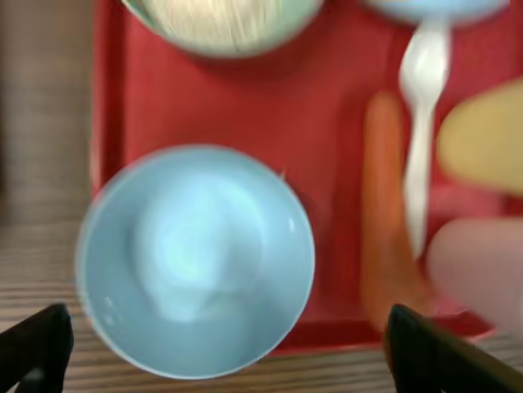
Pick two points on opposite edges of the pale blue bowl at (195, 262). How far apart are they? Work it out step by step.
Physical size ≈ 11.8 cm
Edges: (77, 262), (314, 262)
Apparent size = 314 − 77 = 237 px
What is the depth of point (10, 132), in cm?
20.4
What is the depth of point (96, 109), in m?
0.196
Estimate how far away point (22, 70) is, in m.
0.203
